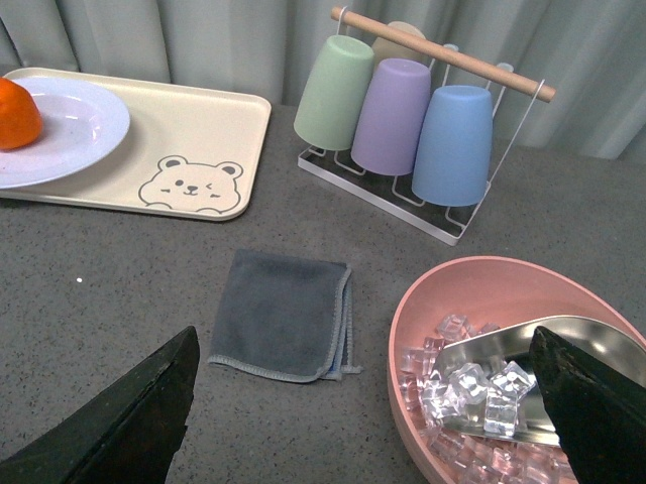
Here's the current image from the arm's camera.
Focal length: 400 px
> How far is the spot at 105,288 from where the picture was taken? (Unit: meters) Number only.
0.376
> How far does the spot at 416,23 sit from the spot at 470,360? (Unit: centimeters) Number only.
46.0
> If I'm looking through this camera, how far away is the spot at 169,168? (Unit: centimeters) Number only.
49.9
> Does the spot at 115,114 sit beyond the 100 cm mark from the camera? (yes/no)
no
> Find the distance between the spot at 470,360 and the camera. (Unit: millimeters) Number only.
316
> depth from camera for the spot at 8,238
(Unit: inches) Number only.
15.8
